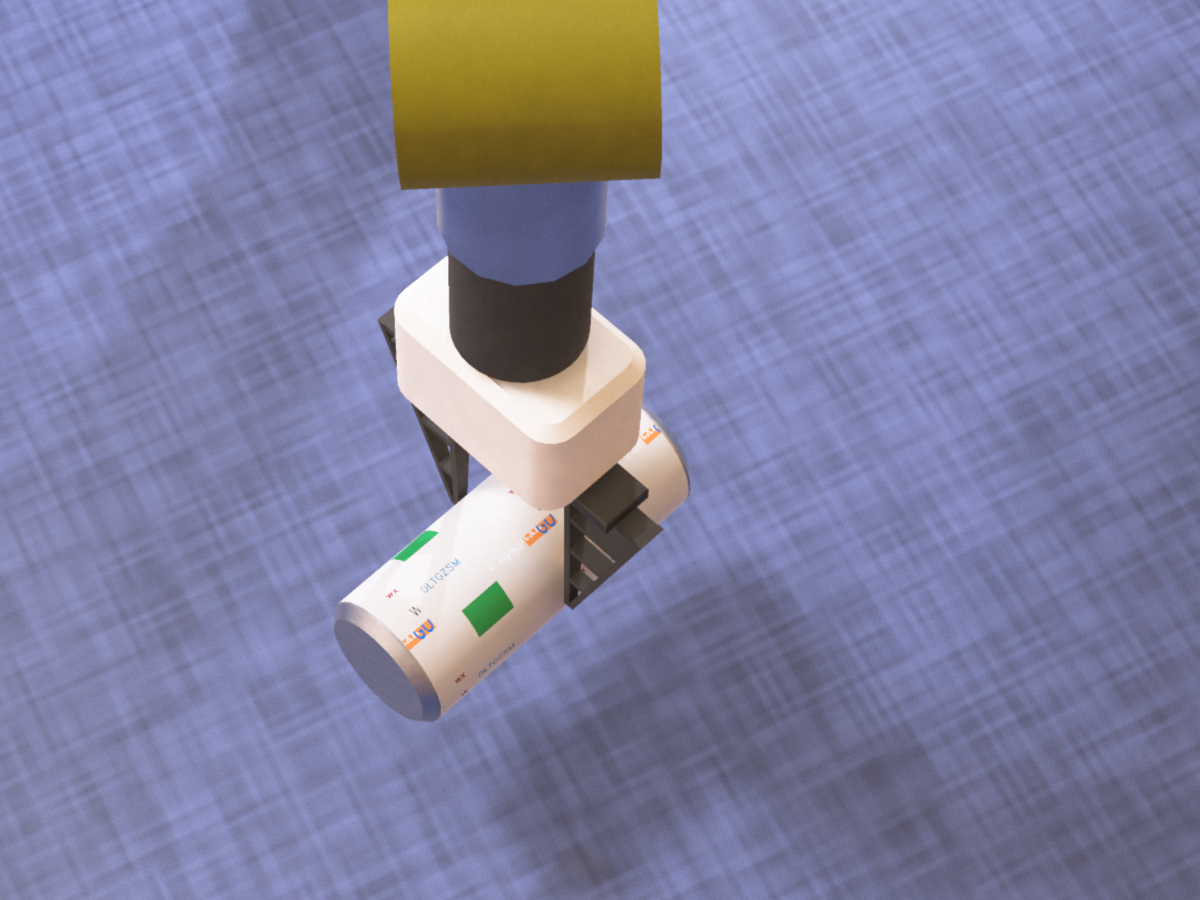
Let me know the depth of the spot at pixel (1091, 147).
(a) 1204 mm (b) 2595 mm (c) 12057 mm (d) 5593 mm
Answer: a
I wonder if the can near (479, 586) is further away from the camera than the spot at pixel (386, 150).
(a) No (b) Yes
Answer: a
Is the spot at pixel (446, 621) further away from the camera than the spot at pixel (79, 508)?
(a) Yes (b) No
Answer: b
